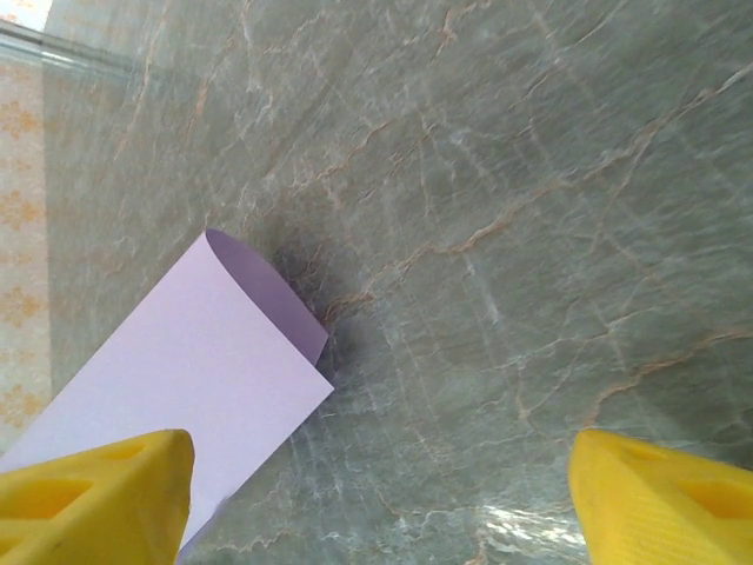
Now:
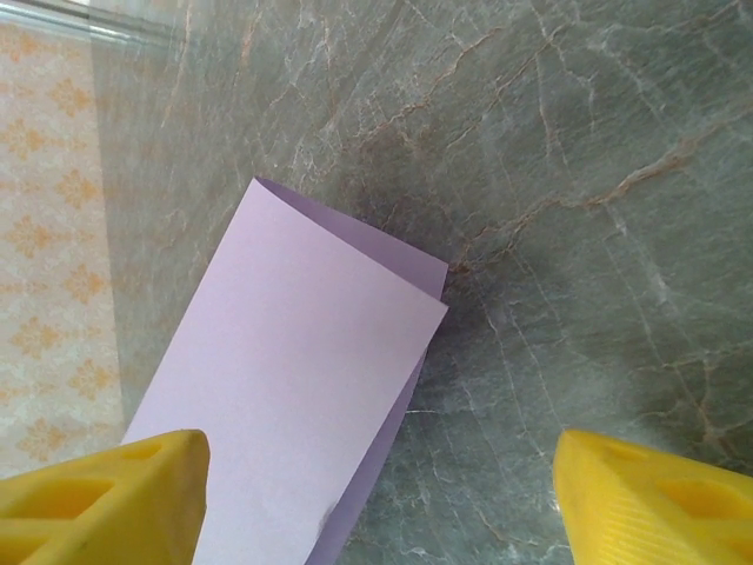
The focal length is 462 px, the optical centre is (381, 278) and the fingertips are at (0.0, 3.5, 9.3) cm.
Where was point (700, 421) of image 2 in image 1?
[517, 406]
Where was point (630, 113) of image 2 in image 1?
[475, 190]
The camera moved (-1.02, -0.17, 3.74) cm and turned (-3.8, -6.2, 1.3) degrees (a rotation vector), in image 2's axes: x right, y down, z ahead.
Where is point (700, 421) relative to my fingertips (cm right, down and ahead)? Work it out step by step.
Same point in image 1: (517, 406)
Lens distortion: small
With the camera's turn undone = (517, 406) rotated by (3.8, 6.2, -1.3) degrees = (573, 374)
Parallax in x = 573 - 700 = -127 px
Pixels from centre = 573 - 381 = 192 px
Depth = (focal length * move right - pixels from centre * move ahead) / parallax = (462 * (-1.02) - 192 * 3.74) / (-127) = (-471.24 - 718.08) / (-127) = -1189.32 / (-127) = 9.4 cm
Right of the camera = (x - centre x) * depth / focal length = (700 - 381) * 9.4 / 462 = 6.5 cm
Down from the camera = (y - centre y) * depth / focal length = (421 - 278) * 9.4 / 462 = 2.9 cm
From the fingertips = (right, down, depth) - fingertips = (6.5, 2.9, 9.4) - (0.0, 3.5, 9.3) = (6.5, -0.6, 0.1) cm
Between the fingers? no
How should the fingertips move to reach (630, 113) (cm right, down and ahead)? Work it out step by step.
Same point in image 1: (475, 190)
Lens distortion: small
With the camera's turn undone = (475, 190) rotated by (3.8, 6.2, -1.3) degrees = (528, 152)
Parallax in x = 528 - 630 = -102 px
Pixels from centre = 528 - 381 = 147 px
Depth = (focal length * move right - pixels from centre * move ahead) / parallax = (462 * (-1.02) - 147 * 3.74) / (-102) = (-471.24 - 549.78) / (-102) = -1021.02 / (-102) = 10.0 cm
Right of the camera = (x - centre x) * depth / focal length = (630 - 381) * 10.0 / 462 = 5.4 cm
Down from the camera = (y - centre y) * depth / focal length = (113 - 278) * 10.0 / 462 = -3.6 cm
From the fingertips = (right, down, depth) - fingertips = (5.4, -3.6, 10.0) - (0.0, 3.5, 9.3) = (5.4, -7.1, 0.7) cm
Between the fingers? no
